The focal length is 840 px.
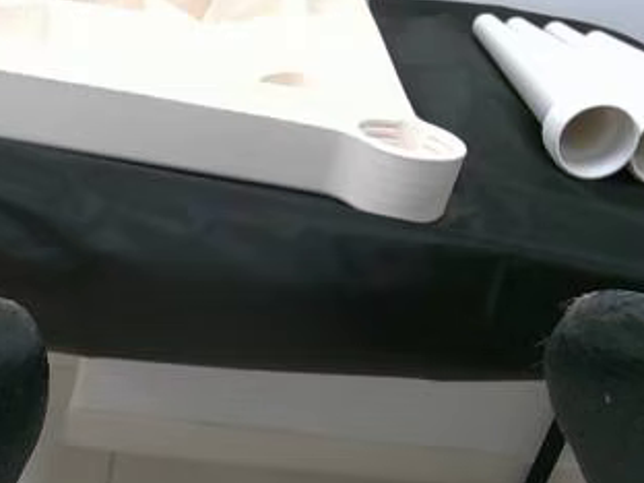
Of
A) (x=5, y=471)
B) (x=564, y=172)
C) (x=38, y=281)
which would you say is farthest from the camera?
(x=564, y=172)

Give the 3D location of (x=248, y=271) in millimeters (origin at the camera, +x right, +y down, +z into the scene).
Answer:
(-29, 11, 325)

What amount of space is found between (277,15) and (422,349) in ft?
1.40

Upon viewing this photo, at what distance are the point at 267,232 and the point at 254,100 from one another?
0.229 feet

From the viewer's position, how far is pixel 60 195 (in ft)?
1.07

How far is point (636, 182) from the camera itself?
48.6 cm

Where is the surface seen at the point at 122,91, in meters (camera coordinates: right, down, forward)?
(-0.083, -0.062, 0.346)

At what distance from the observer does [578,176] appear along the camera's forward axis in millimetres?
474

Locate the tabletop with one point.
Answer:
(58, 46)

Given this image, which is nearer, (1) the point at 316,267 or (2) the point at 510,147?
(1) the point at 316,267

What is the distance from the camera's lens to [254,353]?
1.081 ft

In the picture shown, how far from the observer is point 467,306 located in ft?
1.13

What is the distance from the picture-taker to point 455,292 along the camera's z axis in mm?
343

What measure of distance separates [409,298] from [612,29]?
2.244 ft

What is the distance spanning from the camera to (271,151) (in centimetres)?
36.1

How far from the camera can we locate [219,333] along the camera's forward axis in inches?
12.81

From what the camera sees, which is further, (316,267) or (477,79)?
(477,79)

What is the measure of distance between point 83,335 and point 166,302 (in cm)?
3.4
